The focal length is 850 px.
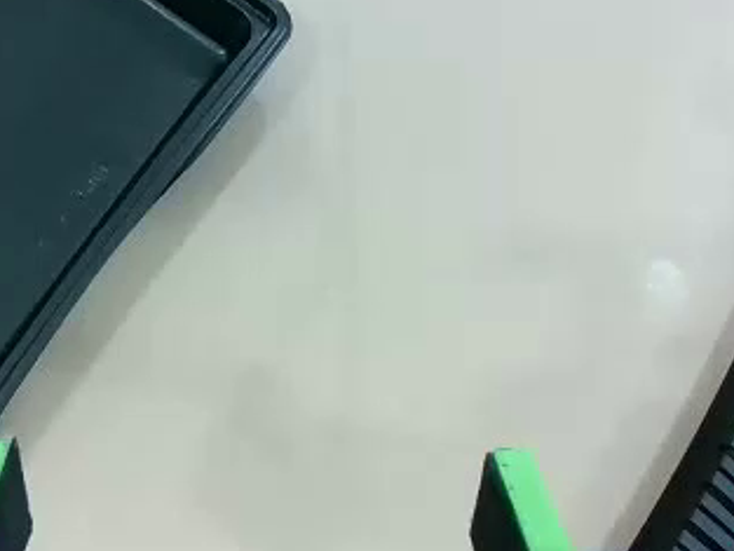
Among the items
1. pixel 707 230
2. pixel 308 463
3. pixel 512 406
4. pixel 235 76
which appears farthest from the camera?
pixel 707 230

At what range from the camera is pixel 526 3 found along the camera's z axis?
0.31 meters

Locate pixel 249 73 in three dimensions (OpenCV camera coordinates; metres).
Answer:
(-0.034, -0.060, 0.243)

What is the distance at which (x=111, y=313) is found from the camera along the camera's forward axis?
25.2 cm

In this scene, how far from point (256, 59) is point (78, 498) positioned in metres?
0.15

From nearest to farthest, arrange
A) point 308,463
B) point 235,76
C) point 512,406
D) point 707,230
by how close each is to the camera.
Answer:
point 235,76
point 308,463
point 512,406
point 707,230

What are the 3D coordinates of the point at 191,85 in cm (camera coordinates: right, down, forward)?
(-5.7, -6.2, 26.5)

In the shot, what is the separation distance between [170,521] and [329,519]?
0.05 metres

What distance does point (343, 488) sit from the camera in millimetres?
268

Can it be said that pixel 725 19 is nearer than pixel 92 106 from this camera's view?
No

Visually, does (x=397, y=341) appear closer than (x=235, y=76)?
No

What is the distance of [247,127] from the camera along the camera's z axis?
0.27 metres

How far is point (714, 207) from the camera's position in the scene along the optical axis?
32.5 cm

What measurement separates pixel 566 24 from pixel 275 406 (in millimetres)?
182

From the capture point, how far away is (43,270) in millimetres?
245

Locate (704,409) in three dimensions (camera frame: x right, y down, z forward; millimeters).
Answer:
(135, 53, 314)

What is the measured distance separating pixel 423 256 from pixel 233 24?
0.10 meters

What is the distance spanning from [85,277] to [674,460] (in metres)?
0.23

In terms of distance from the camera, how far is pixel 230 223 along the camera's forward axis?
26.6 cm

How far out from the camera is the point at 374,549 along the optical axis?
0.884 feet

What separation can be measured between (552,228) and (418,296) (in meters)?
0.06

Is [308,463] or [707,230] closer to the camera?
[308,463]

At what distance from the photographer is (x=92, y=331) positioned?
250 millimetres
